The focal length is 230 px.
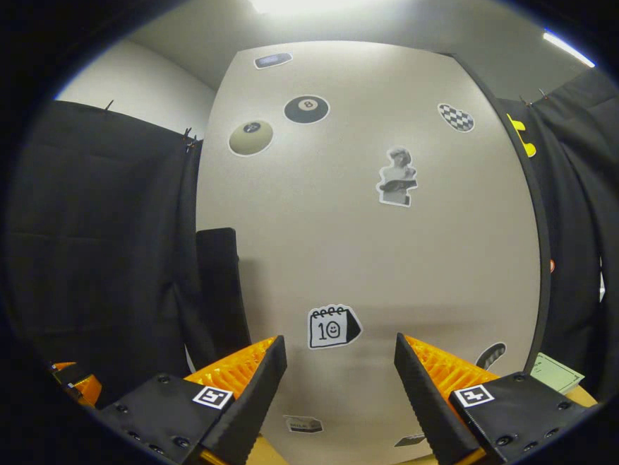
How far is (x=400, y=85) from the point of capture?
0.199 m

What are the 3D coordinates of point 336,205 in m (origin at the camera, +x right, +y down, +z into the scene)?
(0.021, -0.024, 0.181)

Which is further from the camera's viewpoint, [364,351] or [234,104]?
[234,104]

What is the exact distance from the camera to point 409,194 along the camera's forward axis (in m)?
0.176

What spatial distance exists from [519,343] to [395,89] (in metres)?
0.359

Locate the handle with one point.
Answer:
(223,289)

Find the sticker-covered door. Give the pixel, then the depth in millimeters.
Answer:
(366, 254), 172 millimeters

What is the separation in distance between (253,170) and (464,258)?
0.208 metres

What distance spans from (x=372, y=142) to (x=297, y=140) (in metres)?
0.069

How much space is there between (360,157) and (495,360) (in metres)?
0.275

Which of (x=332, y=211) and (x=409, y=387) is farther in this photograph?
(x=332, y=211)

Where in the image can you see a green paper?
(554, 372)

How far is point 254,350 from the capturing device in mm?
121

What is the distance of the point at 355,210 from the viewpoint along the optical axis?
0.585ft

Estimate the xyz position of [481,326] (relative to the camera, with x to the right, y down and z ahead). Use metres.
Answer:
(0.158, 0.099, 0.150)

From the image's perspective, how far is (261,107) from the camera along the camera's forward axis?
0.207 m

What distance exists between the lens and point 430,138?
0.184 meters

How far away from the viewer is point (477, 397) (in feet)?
0.145

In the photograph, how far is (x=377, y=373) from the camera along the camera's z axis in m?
0.154

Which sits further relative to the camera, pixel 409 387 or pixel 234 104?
pixel 234 104
